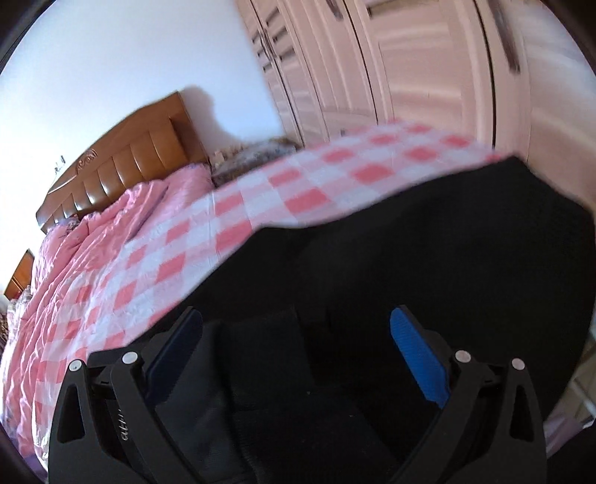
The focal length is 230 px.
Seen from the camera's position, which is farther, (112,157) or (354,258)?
(112,157)

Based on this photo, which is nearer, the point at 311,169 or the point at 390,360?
the point at 390,360

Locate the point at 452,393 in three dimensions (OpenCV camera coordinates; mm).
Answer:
(45, 43, 45)

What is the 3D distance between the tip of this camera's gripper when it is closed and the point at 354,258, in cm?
8.6

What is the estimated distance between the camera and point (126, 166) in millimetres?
1243

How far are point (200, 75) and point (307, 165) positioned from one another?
152.6cm

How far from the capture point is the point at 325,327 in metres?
0.169

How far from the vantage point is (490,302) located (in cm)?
13.0

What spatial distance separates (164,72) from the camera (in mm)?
1100

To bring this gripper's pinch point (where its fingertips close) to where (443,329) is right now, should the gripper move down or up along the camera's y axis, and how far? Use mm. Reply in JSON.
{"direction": "down", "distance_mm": 26}

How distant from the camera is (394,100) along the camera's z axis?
515 millimetres

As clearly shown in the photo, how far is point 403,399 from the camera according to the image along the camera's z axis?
0.111 meters

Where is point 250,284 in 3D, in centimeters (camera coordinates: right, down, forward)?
(-4.6, 3.8, 21.8)

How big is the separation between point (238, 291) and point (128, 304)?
0.224m

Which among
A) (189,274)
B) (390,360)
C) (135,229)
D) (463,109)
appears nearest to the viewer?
(390,360)

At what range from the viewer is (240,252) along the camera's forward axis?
238mm

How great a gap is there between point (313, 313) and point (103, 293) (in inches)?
17.36

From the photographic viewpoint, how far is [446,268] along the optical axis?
0.165m

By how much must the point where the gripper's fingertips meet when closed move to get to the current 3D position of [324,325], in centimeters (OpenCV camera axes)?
(2.1, 2.7, 4.0)

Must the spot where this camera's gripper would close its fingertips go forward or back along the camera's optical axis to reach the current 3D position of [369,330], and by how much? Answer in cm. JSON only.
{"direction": "forward", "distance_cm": 2.4}

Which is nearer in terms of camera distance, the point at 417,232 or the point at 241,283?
the point at 417,232

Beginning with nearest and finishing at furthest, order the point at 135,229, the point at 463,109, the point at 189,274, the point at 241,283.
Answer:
the point at 241,283, the point at 189,274, the point at 463,109, the point at 135,229

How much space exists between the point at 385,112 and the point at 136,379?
760mm

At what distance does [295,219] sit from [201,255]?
0.470 feet

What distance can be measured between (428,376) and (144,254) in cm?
47.5

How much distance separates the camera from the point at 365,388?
0.127 m

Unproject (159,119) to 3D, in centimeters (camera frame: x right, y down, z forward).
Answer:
(-95.8, -87.6, 120.9)
